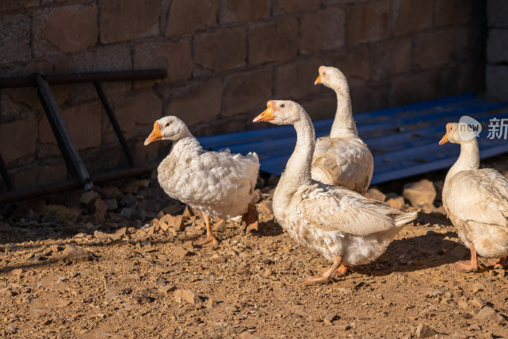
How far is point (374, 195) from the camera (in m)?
6.668
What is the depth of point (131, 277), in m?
4.973
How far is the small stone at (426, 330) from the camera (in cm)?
424.0
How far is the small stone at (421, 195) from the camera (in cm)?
694.5
